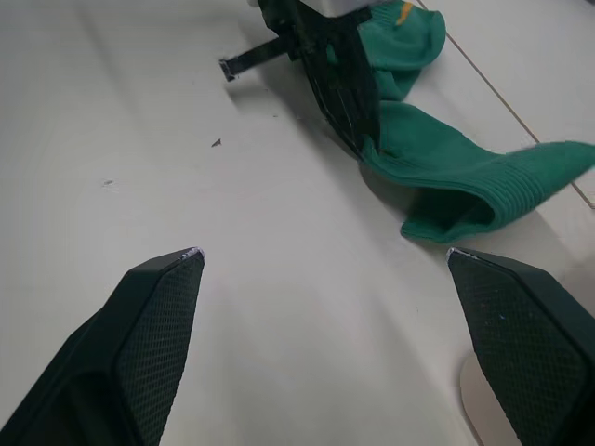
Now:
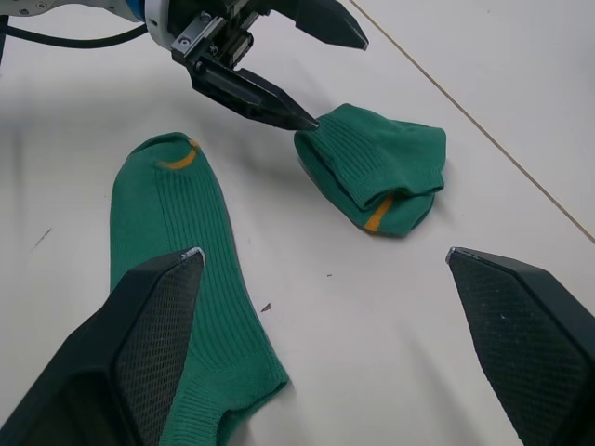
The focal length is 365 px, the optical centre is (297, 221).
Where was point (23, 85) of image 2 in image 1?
out of view
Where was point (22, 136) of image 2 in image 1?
out of view
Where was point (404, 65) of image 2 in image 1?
out of view
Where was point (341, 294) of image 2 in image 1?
[287, 135]
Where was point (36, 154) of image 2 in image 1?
out of view
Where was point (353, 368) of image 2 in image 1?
[302, 196]
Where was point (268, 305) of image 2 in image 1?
[216, 143]
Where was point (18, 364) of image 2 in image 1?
out of view
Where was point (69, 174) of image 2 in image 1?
out of view
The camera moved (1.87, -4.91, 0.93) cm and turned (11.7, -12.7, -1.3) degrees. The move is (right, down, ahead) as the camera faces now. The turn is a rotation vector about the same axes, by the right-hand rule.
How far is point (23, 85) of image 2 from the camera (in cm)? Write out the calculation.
In image 1: out of view, so can't triangulate
Depth: about 31.6 cm
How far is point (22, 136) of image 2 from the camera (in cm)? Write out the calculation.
In image 1: out of view, so can't triangulate
Depth: about 28.2 cm
